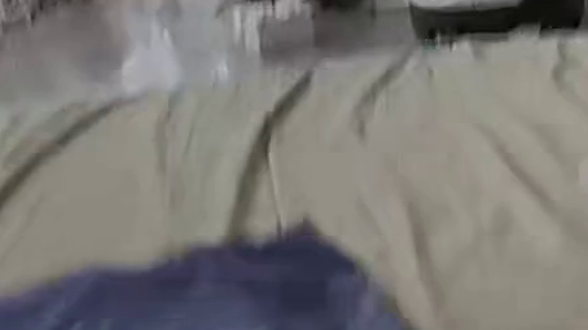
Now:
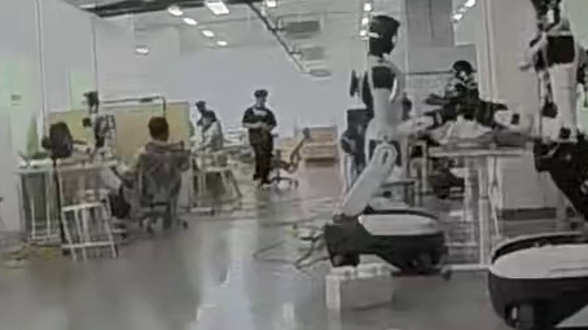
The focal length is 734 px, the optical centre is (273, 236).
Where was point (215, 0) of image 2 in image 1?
out of view
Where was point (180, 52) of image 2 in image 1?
out of view
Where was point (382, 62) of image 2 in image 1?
out of view
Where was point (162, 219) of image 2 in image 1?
out of view
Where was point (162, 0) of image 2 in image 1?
out of view
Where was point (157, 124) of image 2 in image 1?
out of view
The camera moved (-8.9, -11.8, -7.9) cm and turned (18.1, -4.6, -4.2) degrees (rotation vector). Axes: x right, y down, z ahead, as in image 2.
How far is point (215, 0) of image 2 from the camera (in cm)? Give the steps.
Same point in image 1: out of view, so can't triangulate
Estimated depth ≈ 754.1 cm
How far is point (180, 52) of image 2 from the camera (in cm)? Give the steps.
Same point in image 1: out of view, so can't triangulate
Estimated depth ≈ 766.7 cm
